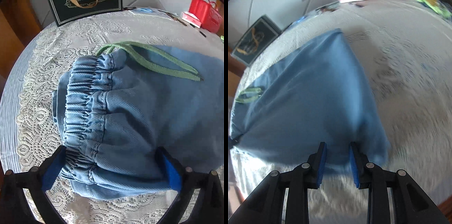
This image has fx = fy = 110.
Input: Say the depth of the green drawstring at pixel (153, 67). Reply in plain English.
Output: I'd estimate 13.8 cm.
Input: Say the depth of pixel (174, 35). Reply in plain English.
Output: I'd estimate 22.1 cm.
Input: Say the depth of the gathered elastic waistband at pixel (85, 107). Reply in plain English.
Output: I'd estimate 9.8 cm.
